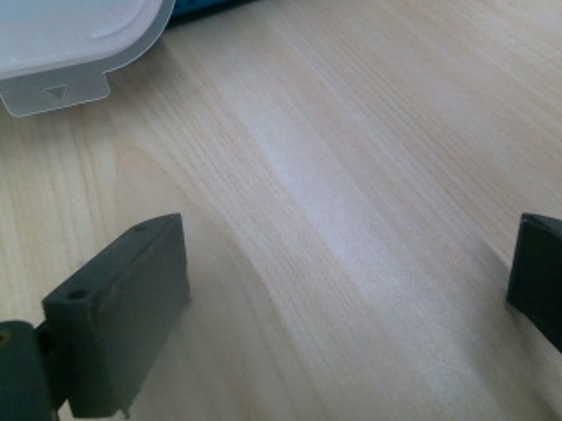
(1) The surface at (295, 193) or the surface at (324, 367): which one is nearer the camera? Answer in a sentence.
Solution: Weighing the surface at (295, 193) against the surface at (324, 367) for camera distance, the nearer is the surface at (324, 367).
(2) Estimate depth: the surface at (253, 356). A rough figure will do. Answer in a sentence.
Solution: The distance between the lens and the surface at (253, 356) is 94 mm.
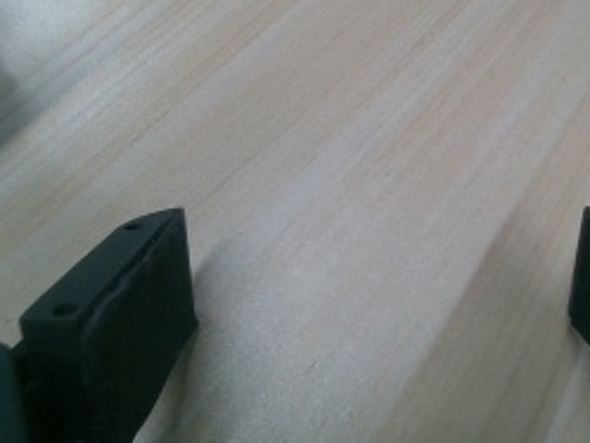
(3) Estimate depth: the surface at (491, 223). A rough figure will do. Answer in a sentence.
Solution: The distance between the lens and the surface at (491, 223) is 113 mm.
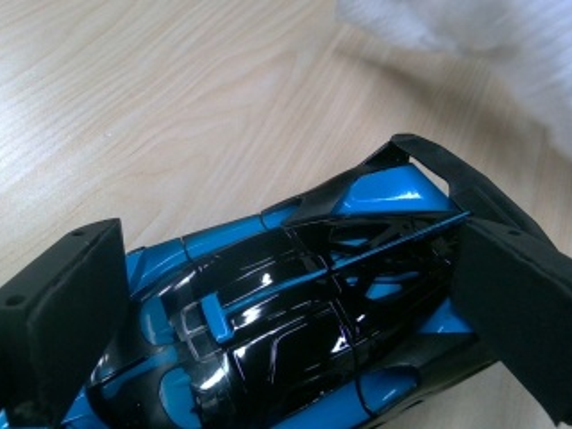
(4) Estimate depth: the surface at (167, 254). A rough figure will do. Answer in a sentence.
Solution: The distance between the lens and the surface at (167, 254) is 106 mm.
